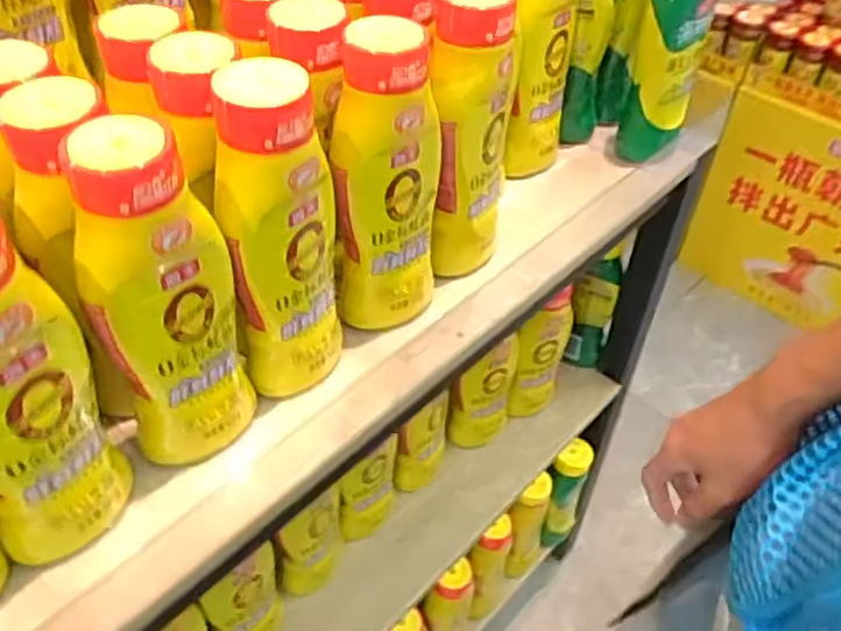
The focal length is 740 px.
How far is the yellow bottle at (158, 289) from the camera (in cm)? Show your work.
Edges: (114, 114), (200, 461)
Real size ≈ 19.8 cm
Size in the image = √((200 - 114)² + (461 - 114)²) = 357 px
Depth = focal length · real size / size in the image = 740 · 19.8 / 357 = 41.0 cm
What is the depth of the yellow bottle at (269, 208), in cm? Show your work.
Edges: (256, 57), (290, 397)
Real size ≈ 21.0 cm
Size in the image = √((290 - 256)² + (397 - 57)²) = 342 px
Depth = focal length · real size / size in the image = 740 · 21.0 / 342 = 45.4 cm
